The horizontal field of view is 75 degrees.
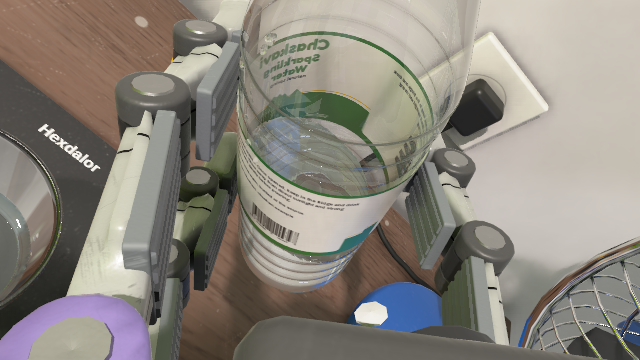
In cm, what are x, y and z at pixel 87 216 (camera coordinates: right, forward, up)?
(-14.4, 25.7, -2.3)

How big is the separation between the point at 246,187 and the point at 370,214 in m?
0.043

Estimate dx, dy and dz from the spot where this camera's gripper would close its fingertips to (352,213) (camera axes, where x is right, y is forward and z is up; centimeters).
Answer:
(0.8, -2.8, -2.5)

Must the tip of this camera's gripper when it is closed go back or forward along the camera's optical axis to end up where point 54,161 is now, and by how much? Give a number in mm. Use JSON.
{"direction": "forward", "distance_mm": 103}

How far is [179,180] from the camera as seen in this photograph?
9.1cm

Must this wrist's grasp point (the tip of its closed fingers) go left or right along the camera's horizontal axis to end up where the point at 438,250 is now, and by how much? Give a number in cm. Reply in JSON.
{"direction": "right", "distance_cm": 3.3}

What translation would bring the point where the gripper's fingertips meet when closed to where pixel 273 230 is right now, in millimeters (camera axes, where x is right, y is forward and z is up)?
(-18, -7, -32)

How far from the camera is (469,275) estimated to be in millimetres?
104

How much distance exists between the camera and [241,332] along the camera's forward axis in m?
0.312

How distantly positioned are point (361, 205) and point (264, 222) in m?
0.041

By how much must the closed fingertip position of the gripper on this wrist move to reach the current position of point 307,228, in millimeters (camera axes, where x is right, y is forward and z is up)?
(-6, -18, -30)

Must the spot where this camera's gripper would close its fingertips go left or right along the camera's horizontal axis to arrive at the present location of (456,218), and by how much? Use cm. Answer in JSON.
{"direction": "right", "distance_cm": 3.8}

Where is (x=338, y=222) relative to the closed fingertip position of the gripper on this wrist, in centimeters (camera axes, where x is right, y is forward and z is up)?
(0.4, -2.3, -2.8)

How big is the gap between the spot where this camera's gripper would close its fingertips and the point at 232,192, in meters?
0.040

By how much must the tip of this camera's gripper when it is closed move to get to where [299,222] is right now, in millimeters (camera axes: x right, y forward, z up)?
(-9, -21, -28)

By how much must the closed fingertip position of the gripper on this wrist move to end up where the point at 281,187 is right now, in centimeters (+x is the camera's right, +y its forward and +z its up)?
(-1.3, -3.4, -1.7)

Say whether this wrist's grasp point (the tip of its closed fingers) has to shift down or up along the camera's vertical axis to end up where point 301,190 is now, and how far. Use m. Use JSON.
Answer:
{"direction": "down", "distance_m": 0.017}

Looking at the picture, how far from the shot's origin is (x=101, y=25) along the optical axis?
328 millimetres

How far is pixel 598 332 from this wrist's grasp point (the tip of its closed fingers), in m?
0.171

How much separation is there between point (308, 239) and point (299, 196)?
0.095ft
